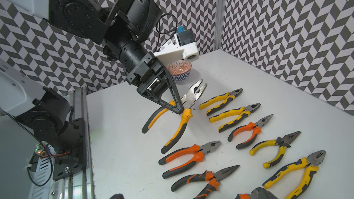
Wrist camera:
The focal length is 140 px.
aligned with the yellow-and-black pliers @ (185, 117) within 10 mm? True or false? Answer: false
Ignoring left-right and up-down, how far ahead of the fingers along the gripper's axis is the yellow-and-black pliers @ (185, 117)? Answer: about 16.3 cm
